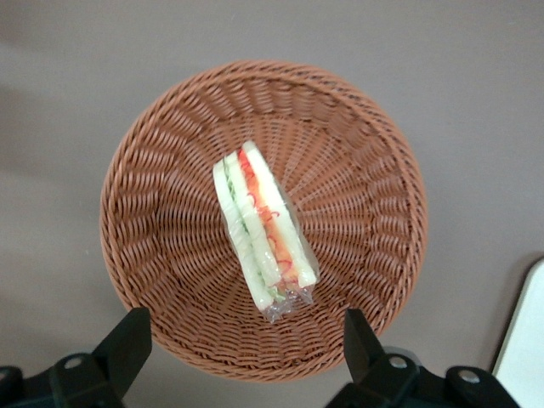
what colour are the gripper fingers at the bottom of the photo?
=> black
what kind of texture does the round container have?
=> a woven texture
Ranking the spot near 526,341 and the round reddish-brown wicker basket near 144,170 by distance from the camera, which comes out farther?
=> The spot near 526,341, by depth.
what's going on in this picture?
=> a wrapped sandwich is sitting in a round wicker basket on a grey surface, with black gripper fingers at the bottom edge.
